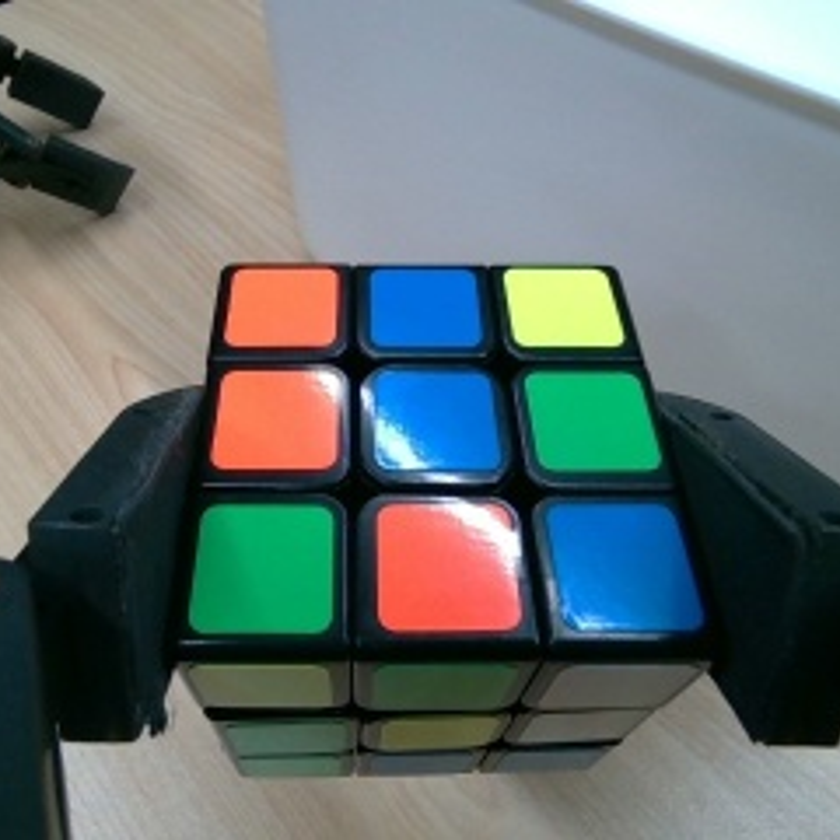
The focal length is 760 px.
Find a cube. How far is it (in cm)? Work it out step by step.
Location: (442, 460)
Endpoints: (187, 519), (680, 519)
Span in pixels = 680 - 187 = 493 px
Real span ≈ 5.6 cm
Depth = focal length × real span / span in pixels = 760 × 5.6 / 493 = 8.6 cm
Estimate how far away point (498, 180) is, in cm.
18.5
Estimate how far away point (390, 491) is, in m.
0.090
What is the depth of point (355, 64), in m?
0.203
